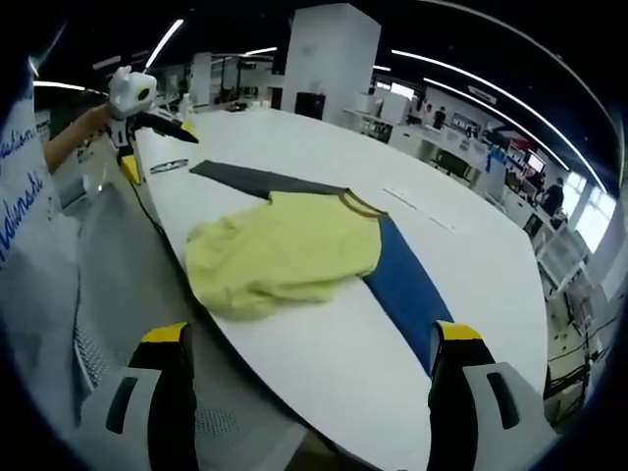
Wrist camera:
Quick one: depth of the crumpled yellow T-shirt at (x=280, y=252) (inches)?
13.5 in
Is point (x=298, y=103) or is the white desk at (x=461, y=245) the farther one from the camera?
point (x=298, y=103)
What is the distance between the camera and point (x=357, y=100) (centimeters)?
227.0 cm
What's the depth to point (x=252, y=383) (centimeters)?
19.4 cm
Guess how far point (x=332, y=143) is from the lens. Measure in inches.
35.1 in
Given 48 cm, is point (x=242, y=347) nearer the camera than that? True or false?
true
